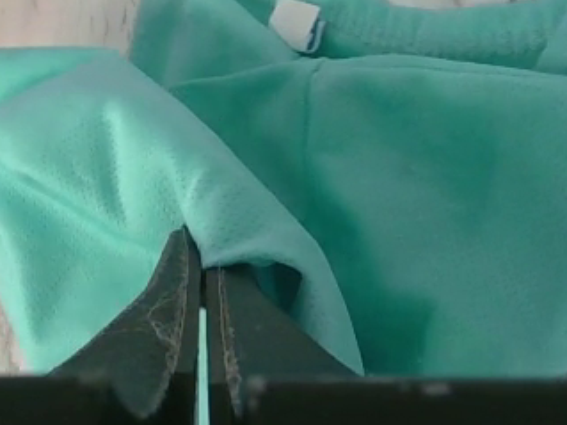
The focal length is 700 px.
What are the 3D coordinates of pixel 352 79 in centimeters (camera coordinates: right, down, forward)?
(1.9, -3.7, 19.1)

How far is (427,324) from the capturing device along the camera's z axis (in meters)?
0.179

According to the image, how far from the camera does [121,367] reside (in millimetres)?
80

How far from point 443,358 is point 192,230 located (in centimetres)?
7.7

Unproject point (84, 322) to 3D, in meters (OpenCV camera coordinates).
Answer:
(-0.054, 0.030, 0.188)

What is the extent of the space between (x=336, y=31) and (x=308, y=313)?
0.346ft

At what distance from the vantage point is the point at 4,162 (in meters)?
0.181

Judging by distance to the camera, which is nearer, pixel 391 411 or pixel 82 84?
pixel 391 411

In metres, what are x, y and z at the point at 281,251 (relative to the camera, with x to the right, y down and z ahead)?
(-0.001, 0.007, 0.129)

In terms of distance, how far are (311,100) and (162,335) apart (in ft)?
0.400

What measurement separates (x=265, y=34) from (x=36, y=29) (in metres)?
0.212

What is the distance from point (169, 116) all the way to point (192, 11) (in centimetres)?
10.6

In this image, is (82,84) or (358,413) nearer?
(358,413)

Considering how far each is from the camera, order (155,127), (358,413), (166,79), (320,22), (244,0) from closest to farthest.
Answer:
(358,413), (155,127), (320,22), (244,0), (166,79)

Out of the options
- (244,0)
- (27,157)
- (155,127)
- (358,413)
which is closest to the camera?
(358,413)

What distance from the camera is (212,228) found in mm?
131

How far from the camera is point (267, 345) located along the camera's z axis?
8.8cm

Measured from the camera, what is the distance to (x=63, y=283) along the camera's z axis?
188mm

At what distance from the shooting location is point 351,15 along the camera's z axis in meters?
0.206

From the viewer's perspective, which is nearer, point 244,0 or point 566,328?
point 566,328

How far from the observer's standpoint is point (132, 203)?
158 millimetres

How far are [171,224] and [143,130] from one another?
0.024 m

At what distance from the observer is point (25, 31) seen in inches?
15.39
